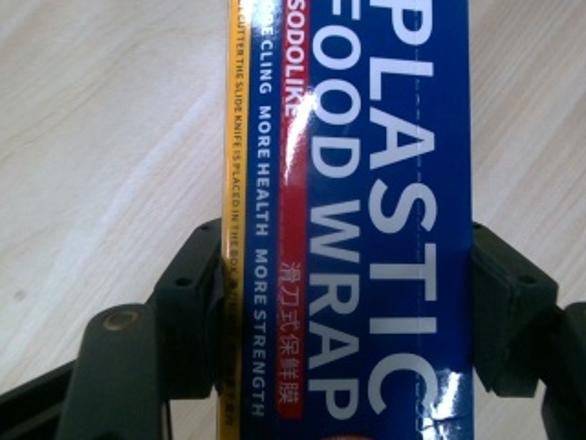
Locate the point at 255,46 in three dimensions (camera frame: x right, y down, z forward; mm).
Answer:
(-8, -38, 87)

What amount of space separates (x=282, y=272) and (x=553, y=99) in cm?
15.8

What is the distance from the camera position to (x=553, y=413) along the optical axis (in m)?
0.069

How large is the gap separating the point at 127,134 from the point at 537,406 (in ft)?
0.672

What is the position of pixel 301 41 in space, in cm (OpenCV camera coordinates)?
(0.2, -3.9, 8.7)

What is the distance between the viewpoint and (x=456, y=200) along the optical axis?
3.40 inches

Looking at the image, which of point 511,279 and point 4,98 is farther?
point 4,98

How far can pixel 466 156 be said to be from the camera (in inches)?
3.44

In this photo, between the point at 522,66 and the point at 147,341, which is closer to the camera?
the point at 147,341

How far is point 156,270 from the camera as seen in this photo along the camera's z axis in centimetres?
14.5

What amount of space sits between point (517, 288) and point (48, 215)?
0.471ft

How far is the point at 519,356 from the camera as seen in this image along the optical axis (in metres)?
0.074

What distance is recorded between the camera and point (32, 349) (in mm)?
139

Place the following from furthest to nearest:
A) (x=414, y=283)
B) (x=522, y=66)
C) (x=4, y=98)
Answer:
(x=522, y=66), (x=4, y=98), (x=414, y=283)

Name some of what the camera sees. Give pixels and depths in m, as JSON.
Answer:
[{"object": "plastic wrap box", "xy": [350, 220], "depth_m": 0.085}]

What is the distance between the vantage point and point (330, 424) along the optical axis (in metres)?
0.080

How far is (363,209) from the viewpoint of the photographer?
0.085 meters

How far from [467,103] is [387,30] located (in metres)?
0.024
